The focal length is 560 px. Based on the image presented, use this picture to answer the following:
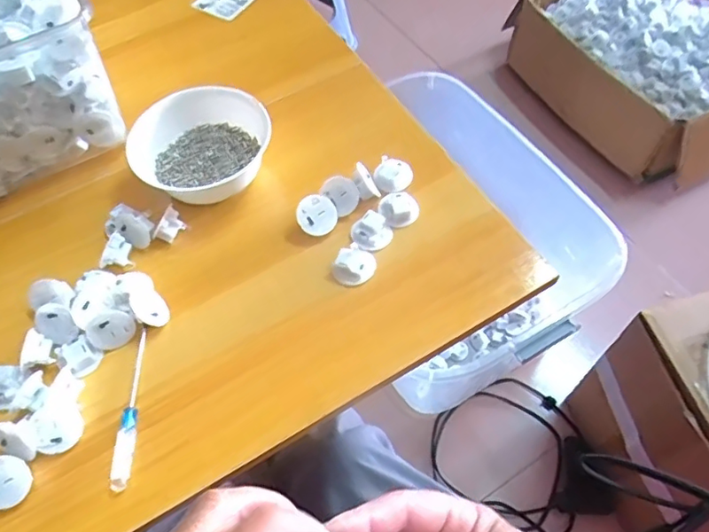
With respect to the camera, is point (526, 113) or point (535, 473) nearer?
point (535, 473)

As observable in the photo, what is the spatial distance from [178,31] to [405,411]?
60.5 centimetres

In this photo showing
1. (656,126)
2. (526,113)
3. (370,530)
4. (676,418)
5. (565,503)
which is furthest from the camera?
(526,113)

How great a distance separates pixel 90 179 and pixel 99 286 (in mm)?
126

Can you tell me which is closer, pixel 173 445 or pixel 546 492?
pixel 173 445

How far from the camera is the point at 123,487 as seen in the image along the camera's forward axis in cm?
36.6

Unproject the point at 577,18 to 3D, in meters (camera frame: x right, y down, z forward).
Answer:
(0.404, -0.449, 1.017)

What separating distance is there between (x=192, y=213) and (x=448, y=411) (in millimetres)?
545

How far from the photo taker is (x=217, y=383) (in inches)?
16.29

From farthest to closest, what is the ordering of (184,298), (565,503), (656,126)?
(656,126) > (565,503) > (184,298)

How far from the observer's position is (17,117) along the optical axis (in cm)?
43.6

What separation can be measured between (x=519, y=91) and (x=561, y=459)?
2.244 ft

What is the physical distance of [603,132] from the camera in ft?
3.34

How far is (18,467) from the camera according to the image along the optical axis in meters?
0.37

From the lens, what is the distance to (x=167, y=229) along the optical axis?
1.490 feet

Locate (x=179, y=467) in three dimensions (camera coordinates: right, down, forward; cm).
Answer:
(-11.9, 13.7, 38.0)

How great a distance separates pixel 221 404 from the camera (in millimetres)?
408

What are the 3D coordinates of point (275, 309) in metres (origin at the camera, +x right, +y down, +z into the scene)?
(-0.063, 0.034, 0.442)

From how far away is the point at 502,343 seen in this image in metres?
0.89

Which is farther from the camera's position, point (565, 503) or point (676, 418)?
point (565, 503)

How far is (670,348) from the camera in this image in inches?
22.77

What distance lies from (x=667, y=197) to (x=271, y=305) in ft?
2.74

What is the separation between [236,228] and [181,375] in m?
0.13
